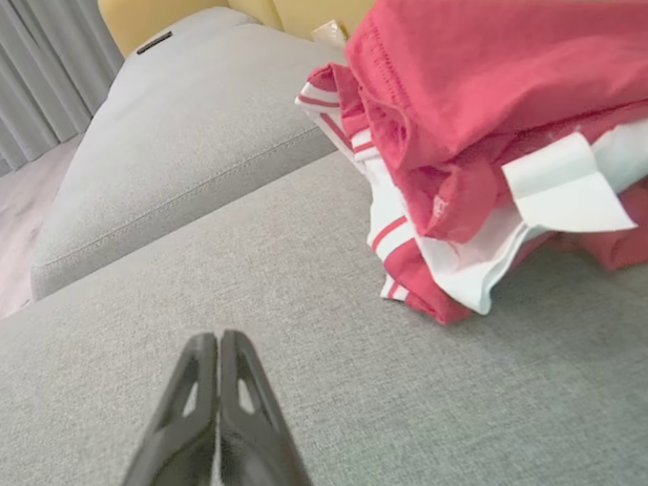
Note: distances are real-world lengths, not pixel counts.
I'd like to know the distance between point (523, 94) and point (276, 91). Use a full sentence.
Point (523, 94) and point (276, 91) are 0.560 meters apart.
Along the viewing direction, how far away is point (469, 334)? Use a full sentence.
The distance from the camera to point (469, 334) is 0.212 meters.
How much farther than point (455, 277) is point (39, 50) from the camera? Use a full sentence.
The depth gap between point (455, 277) and the farther point (39, 50) is 3.095 meters.
